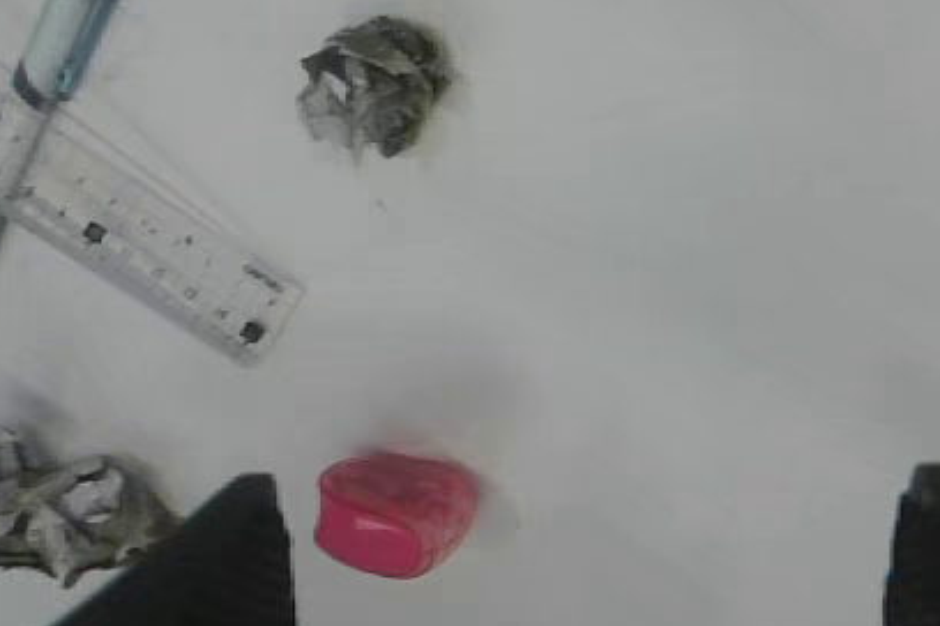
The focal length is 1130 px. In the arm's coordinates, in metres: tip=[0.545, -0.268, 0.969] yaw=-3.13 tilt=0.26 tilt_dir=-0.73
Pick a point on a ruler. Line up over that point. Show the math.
Ruler: at (130, 226)
Going straight down, the gripper lands at: (701, 192)
Error right in the image ≈ -0.158 m
Error up in the image ≈ -0.014 m
Image right, in the arm's axes = (cos(yaw), sin(yaw)) = (cos(-3.13), sin(-3.13)) = (-1.000, -0.012)
Image up, in the arm's axes = (-sin(yaw), cos(yaw)) = (0.012, -1.000)
Move = error right × image right + error up × image up = -0.158 × (-1.000, -0.012) + (-0.014) × (0.012, -1.000) = (0.158, 0.016) m
New position = tip + move = (0.545, -0.268) + (0.158, 0.016) = (0.703, -0.252) m
Distance to move = √(0.158² + 0.016²) = 0.159 m
Lined up before the move (within 0.02 m)? 0.159 ≥ 0.02, so no
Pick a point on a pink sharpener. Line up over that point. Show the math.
Pink sharpener: at (399, 514)
Going straight down, the gripper lands at: (701, 192)
Error right in the image ≈ -0.072 m
Error up in the image ≈ -0.079 m
Image right, in the arm's axes = (cos(yaw), sin(yaw)) = (cos(-3.13), sin(-3.13)) = (-1.000, -0.012)
Image up, in the arm's axes = (-sin(yaw), cos(yaw)) = (0.012, -1.000)
Move = error right × image right + error up × image up = -0.072 × (-1.000, -0.012) + (-0.079) × (0.012, -1.000) = (0.071, 0.080) m
New position = tip + move = (0.545, -0.268) + (0.071, 0.080) = (0.616, -0.188) m
Distance to move = √(0.071² + 0.080²) = 0.107 m
Lined up before the move (within 0.02 m)? 0.107 ≥ 0.02, so no
